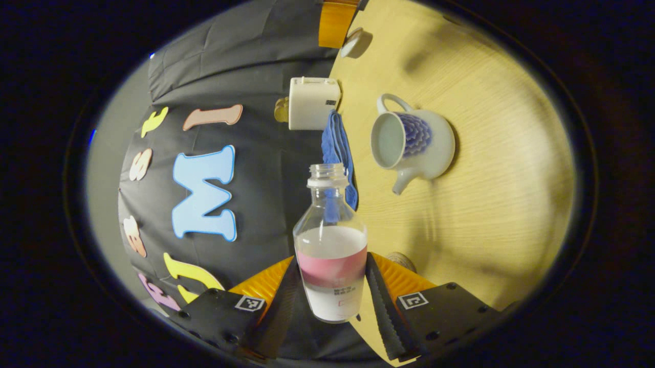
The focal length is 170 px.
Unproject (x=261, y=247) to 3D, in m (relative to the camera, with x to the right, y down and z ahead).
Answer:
(-0.223, 0.232, 0.483)

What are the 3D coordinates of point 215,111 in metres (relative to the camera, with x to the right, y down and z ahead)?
(-0.536, -0.410, 0.561)

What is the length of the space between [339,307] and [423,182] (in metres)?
0.183

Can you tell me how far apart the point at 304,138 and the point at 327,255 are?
1.915 feet

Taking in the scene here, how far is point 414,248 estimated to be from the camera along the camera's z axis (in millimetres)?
192

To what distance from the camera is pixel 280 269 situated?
10.7 cm

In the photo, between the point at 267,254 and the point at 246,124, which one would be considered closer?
the point at 267,254

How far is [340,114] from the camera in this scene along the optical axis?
474 mm

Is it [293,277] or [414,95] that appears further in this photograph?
[414,95]

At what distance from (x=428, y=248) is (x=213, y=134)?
79.1 cm

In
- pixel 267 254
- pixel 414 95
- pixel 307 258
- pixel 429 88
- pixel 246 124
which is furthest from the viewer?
pixel 246 124

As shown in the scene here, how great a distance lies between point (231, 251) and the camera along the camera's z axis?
0.457 metres

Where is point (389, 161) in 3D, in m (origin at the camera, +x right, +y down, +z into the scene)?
(0.062, -0.029, 0.155)

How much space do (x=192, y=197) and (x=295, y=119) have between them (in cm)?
50.8

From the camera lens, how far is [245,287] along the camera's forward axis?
7.6cm

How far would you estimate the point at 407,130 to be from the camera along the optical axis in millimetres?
111

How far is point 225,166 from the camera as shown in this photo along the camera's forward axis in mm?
519

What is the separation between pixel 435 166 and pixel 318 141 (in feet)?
1.781

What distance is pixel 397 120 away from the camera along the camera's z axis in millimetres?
136

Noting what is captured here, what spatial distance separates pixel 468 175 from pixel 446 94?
99 millimetres

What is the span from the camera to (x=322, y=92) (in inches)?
16.42

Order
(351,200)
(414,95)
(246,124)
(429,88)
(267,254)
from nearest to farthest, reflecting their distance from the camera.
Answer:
(429,88)
(414,95)
(351,200)
(267,254)
(246,124)

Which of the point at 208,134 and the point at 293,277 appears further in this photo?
the point at 208,134
